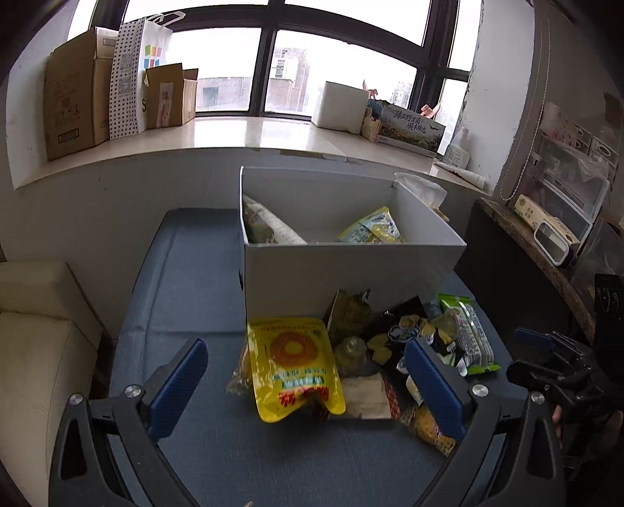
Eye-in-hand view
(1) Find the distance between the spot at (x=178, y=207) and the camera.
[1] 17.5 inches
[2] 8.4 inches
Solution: 1
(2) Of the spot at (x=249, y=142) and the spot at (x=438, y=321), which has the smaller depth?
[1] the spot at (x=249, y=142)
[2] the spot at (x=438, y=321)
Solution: 2
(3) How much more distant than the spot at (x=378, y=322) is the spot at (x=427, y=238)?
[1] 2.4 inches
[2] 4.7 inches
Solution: 1
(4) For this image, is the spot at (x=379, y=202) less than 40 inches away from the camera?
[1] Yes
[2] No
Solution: 1
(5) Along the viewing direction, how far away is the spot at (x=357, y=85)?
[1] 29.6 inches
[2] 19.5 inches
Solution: 1
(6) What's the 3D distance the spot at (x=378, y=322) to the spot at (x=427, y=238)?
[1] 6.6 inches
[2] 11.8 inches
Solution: 1
